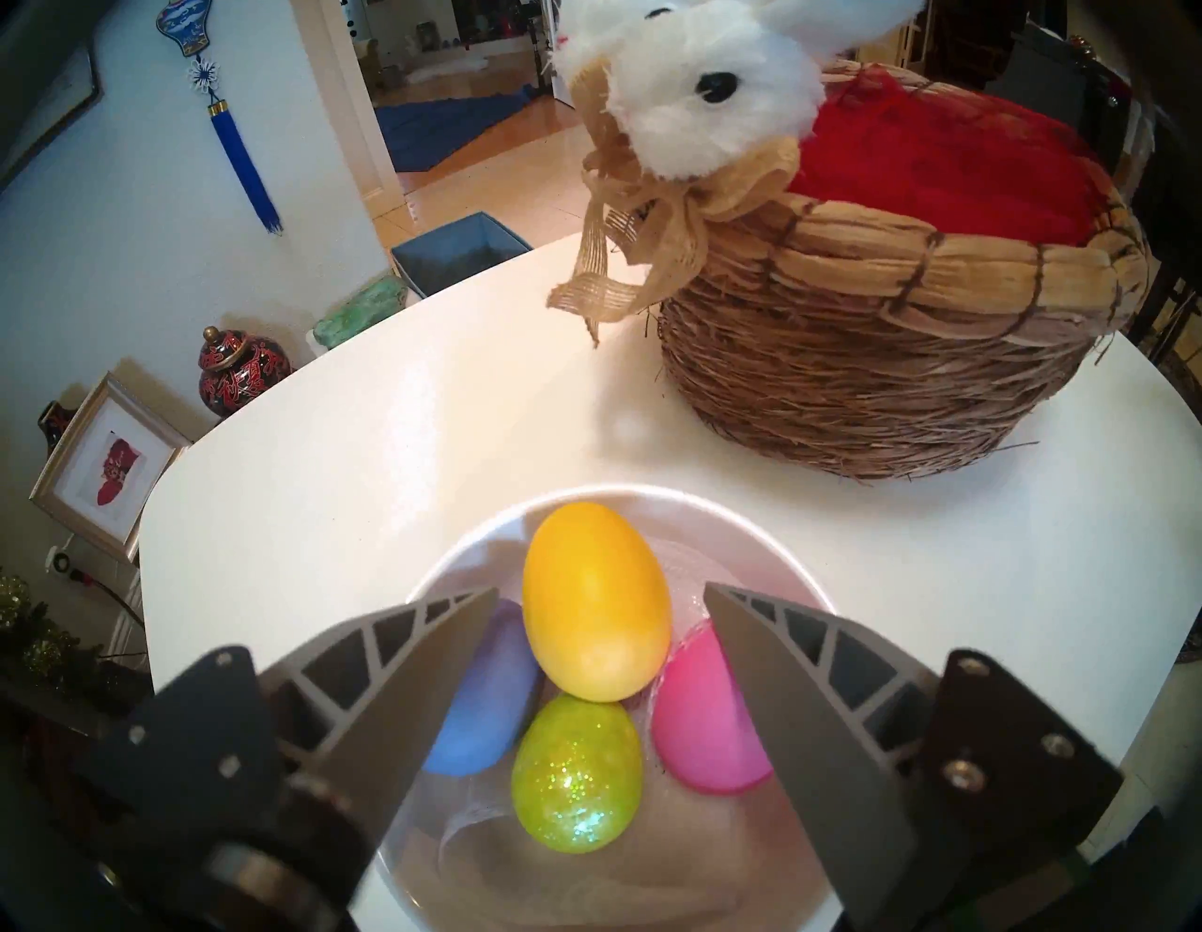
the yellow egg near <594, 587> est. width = 3.9 centimetres.
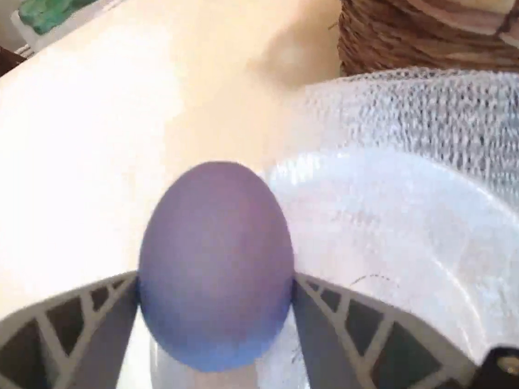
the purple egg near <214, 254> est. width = 4.3 centimetres.
